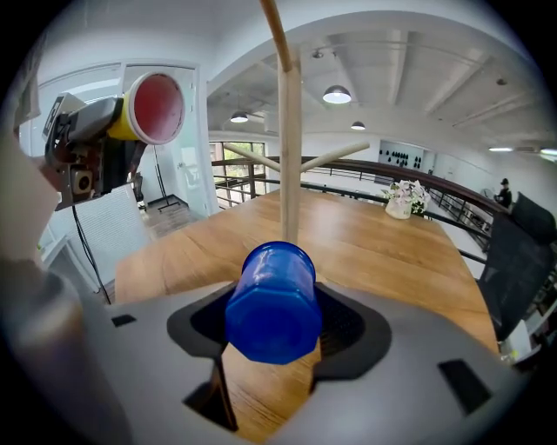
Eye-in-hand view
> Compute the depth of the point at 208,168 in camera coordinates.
~161.9 cm
